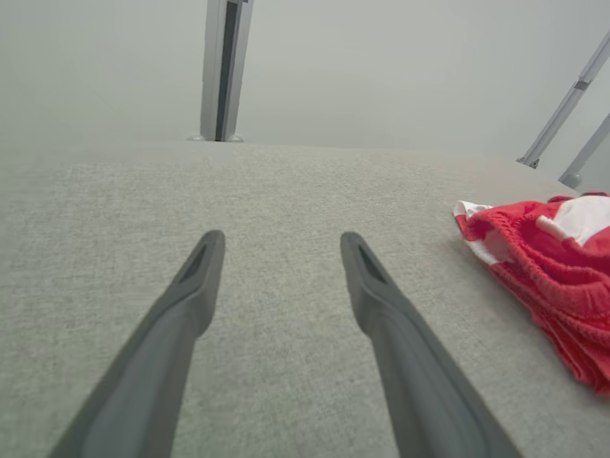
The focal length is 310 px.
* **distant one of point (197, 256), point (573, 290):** point (573, 290)
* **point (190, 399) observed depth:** 11.2 cm
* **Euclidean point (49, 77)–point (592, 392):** 65.5 cm
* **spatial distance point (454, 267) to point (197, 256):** 17.7 cm
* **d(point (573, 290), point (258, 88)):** 55.0 cm
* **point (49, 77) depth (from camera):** 42.1 cm
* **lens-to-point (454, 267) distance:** 21.0 cm
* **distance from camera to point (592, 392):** 15.9 cm
